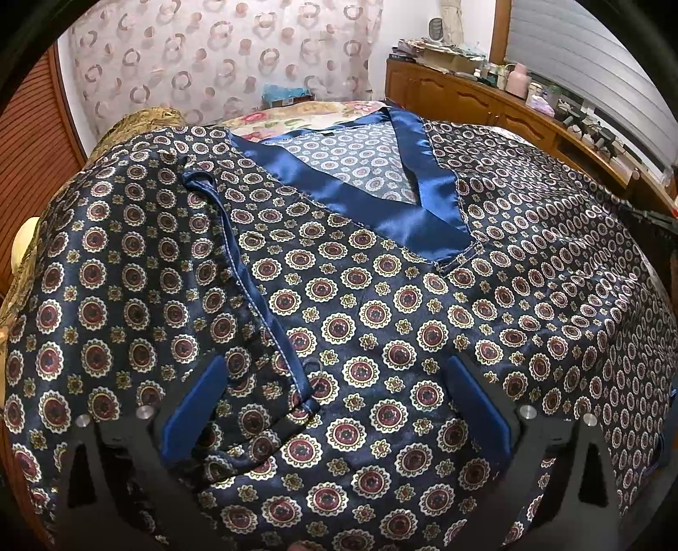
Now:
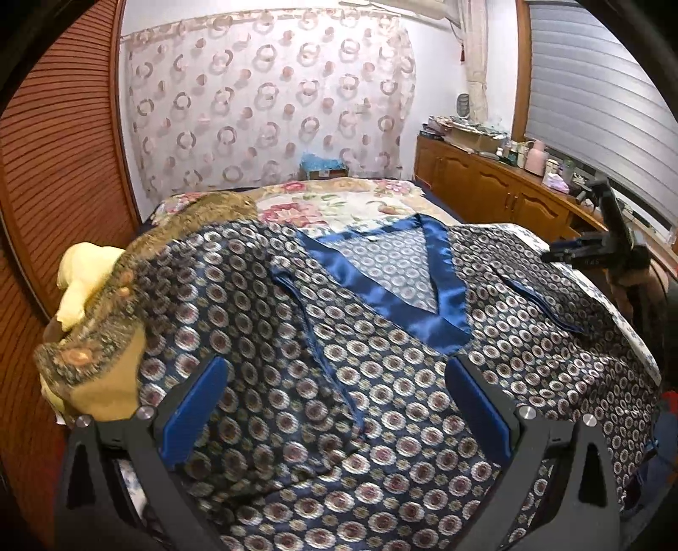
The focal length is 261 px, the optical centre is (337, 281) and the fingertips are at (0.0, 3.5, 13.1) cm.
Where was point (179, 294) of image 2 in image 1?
[58, 225]
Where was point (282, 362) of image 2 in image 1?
[192, 292]
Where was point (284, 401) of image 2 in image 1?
[193, 351]
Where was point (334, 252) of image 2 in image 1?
[276, 149]
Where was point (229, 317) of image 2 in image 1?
[109, 238]
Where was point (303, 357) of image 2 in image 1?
[221, 281]
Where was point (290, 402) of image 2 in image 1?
[201, 353]
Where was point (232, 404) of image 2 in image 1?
[108, 365]
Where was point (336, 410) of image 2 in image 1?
[264, 361]
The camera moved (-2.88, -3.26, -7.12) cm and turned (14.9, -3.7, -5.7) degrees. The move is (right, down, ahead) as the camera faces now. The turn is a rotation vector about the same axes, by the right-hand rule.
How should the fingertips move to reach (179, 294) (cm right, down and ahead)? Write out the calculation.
Match in image 1: (58, 225)
Lens distortion: too large to triangulate
Depth by eye ≈ 16.2 cm
Right of the camera ≈ -11.3 cm
Down from the camera ≈ 0.9 cm
From the fingertips = (right, down, depth) − fingertips = (-11.3, 0.9, 16.2) − (0.0, 3.5, 13.1) = (-11.3, -2.6, 3.1) cm
Is that point where the fingertips would close? no
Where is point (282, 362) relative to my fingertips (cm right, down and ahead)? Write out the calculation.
Match in image 1: (192, 292)
Lens distortion: too large to triangulate
Depth by eye ≈ 19.4 cm
Right of the camera ≈ -4.3 cm
Down from the camera ≈ 6.3 cm
From the fingertips = (right, down, depth) − fingertips = (-4.3, 6.3, 19.4) − (0.0, 3.5, 13.1) = (-4.3, 2.8, 6.3) cm
Is that point where the fingertips would close? no
